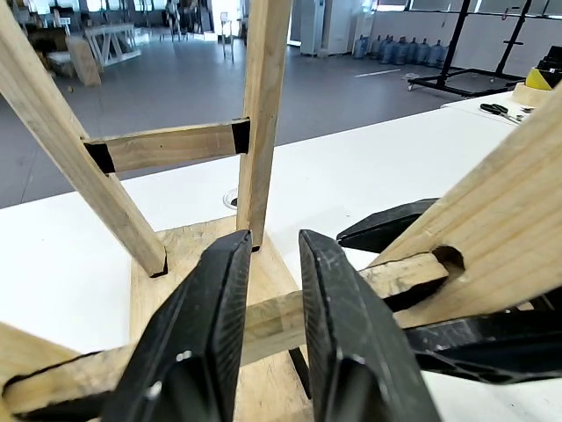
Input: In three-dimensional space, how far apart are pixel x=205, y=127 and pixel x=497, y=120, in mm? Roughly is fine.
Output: 743
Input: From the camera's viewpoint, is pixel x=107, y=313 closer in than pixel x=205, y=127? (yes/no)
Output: No.
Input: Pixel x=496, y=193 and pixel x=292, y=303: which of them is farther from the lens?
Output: pixel x=292, y=303
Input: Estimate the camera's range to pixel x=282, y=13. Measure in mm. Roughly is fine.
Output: 144
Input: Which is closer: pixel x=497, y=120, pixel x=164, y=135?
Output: pixel x=164, y=135
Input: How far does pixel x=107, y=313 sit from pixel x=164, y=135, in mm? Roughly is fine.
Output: 163
